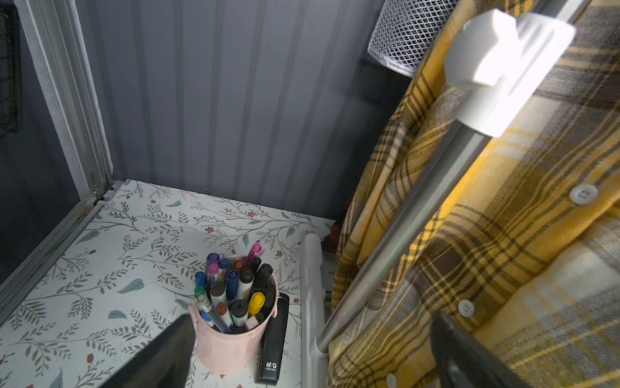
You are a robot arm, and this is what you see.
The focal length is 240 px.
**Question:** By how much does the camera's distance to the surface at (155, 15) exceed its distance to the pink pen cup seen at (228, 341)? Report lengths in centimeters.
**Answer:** 8.3 cm

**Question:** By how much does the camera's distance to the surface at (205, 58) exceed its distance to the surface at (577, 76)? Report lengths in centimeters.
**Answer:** 23.3 cm

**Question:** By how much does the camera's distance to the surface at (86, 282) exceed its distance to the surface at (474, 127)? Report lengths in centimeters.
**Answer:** 19.9 cm

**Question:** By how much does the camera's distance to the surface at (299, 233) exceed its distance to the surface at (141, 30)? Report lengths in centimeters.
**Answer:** 17.5 cm

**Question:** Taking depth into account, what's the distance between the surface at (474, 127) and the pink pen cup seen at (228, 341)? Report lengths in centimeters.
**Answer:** 28.4 cm

